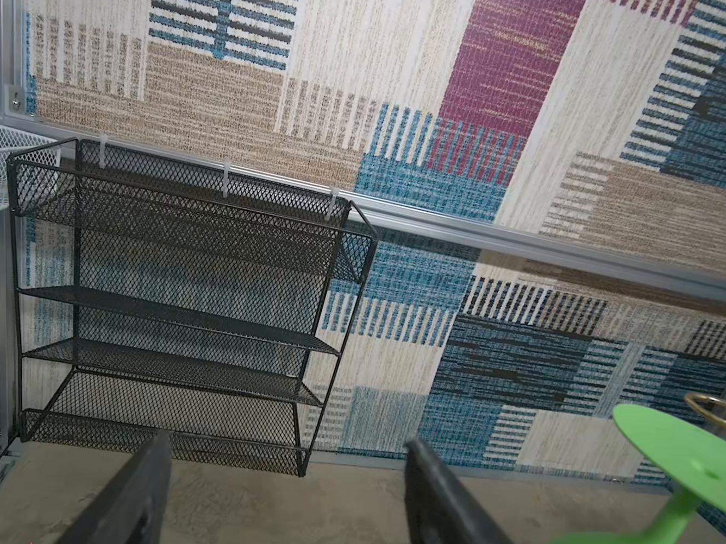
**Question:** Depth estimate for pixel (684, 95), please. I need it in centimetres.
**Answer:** It's about 57.2 cm away.

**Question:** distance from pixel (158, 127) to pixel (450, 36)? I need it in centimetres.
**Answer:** Roughly 36.4 cm.

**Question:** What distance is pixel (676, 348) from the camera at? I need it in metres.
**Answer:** I'd say 0.768 m.

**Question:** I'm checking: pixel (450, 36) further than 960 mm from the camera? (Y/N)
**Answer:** N

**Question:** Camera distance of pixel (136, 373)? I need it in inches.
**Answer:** I'd say 17.2 in.

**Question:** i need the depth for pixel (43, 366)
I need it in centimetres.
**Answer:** Around 43.1 cm.

